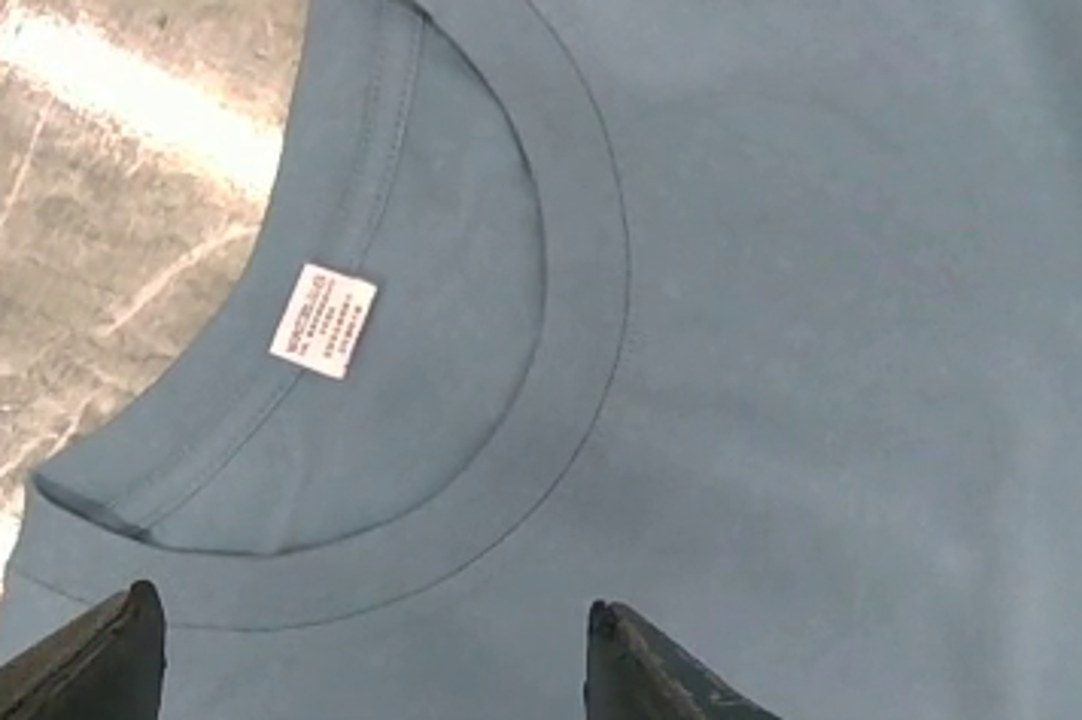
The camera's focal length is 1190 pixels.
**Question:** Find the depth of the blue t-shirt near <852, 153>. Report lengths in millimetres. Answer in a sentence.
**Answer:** The blue t-shirt near <852, 153> appears at a camera distance of 320 mm.

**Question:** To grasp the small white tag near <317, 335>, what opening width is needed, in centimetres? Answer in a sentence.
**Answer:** The estimated width of the small white tag near <317, 335> is 2.0 cm.

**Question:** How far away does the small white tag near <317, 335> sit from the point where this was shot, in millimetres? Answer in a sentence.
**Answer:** From where the picture was taken, the small white tag near <317, 335> is about 313 mm away.

